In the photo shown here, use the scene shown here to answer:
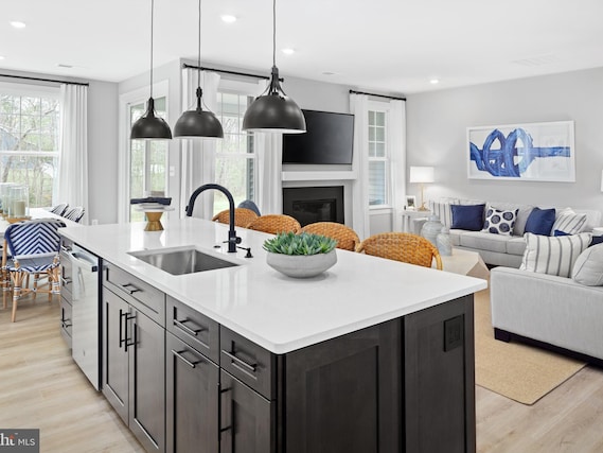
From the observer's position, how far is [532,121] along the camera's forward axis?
655cm

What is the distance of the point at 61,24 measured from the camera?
431 centimetres

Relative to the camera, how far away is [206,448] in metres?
1.63

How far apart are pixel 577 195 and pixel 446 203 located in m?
1.74

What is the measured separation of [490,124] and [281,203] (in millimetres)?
3349

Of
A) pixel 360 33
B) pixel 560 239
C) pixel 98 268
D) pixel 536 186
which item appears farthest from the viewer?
pixel 536 186

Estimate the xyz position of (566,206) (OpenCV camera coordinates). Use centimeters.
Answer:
(353, -27, 628)

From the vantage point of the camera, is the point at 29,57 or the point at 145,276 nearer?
the point at 145,276

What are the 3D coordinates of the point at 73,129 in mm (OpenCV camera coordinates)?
(-3119, -1321, 6521)

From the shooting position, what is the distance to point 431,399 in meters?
1.72

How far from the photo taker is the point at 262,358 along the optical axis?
134 centimetres

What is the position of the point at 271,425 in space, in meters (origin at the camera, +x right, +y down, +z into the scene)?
(-0.08, 0.54, 1.30)

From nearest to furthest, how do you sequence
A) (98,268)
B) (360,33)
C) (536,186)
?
(98,268) < (360,33) < (536,186)

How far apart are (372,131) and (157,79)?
3.55 metres

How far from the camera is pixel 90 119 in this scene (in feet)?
22.2

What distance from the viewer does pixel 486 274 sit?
16.8 ft

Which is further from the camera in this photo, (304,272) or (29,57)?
(29,57)

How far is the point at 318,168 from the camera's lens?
7014 millimetres

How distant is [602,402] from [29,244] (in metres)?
4.47

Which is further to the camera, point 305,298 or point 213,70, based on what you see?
point 213,70

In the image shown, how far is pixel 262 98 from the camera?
7.66 ft

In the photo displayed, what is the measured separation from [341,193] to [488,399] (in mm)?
4857

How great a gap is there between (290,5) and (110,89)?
417cm
